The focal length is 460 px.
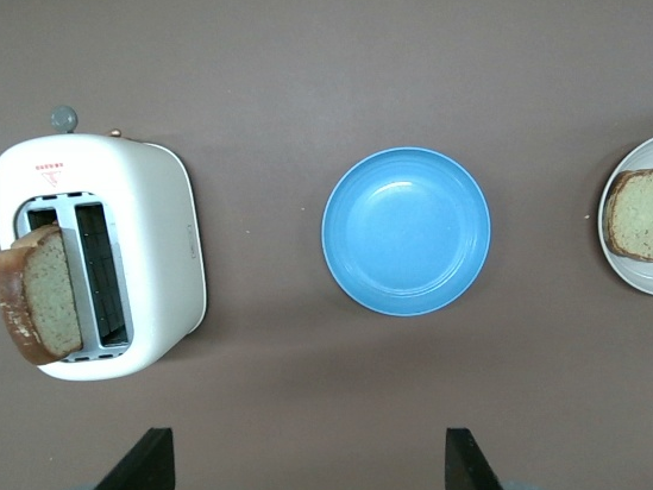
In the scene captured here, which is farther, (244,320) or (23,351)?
(244,320)

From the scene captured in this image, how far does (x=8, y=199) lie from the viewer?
40.1 centimetres

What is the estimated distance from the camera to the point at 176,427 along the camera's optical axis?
59.5 cm

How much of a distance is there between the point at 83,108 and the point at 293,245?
292 millimetres

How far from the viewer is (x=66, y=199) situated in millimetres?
405

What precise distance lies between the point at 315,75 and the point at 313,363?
0.349m

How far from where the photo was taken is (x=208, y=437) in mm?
596

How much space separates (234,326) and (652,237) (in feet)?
1.707

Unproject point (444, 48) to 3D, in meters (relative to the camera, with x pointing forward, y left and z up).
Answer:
(0.537, -0.137, 0.228)

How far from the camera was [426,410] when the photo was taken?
1.924 ft

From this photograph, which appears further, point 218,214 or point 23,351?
point 218,214

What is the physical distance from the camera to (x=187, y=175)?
556 mm

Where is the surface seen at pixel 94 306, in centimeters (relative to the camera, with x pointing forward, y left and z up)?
(42.6, 21.3, -5.6)

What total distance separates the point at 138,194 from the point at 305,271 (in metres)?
0.224

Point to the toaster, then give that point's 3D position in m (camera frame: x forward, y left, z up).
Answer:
(146, 222), at (0.416, 0.160, 0.019)

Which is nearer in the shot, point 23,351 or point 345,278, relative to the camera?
point 23,351

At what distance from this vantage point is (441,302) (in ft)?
1.805

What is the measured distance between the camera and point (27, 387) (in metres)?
0.592
